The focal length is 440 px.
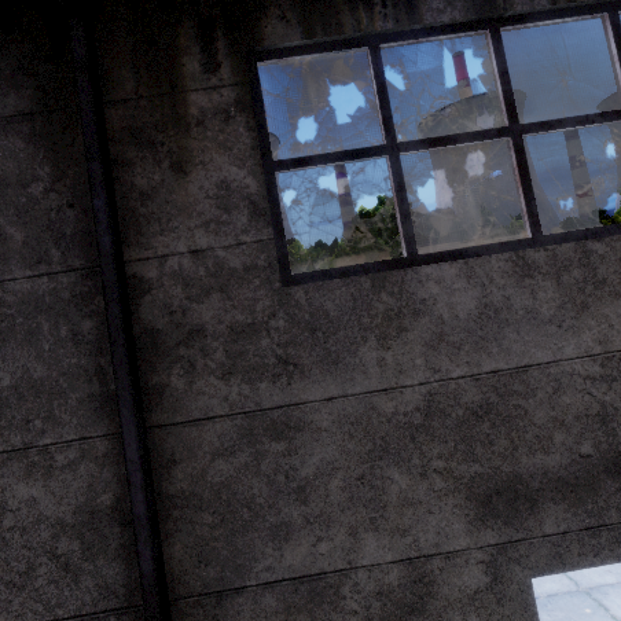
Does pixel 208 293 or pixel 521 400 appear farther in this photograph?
pixel 521 400

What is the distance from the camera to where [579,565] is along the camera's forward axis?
398 centimetres

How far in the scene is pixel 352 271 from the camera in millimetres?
3790

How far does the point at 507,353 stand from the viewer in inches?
153

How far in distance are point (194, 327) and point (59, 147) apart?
191cm

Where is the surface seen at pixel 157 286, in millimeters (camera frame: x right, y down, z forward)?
(-1280, -205, 3528)

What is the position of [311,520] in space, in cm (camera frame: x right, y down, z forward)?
(-2, 166, 371)

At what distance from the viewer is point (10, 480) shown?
341 centimetres

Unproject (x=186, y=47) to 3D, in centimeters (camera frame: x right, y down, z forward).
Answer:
(-108, -228, 352)

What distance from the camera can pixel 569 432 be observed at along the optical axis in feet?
13.0

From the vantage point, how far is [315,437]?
3706 millimetres

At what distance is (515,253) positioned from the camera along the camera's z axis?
12.8ft

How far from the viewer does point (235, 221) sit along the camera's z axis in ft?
11.8

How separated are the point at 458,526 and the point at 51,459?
3311 mm

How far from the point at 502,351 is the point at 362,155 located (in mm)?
2019

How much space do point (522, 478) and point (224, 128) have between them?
380 centimetres

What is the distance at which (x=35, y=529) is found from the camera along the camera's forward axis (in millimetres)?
3442

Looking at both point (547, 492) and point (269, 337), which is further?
point (547, 492)

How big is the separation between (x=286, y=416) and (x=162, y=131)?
2609 millimetres

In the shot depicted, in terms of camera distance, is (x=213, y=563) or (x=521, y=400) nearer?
(x=213, y=563)

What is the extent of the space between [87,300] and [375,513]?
9.55ft
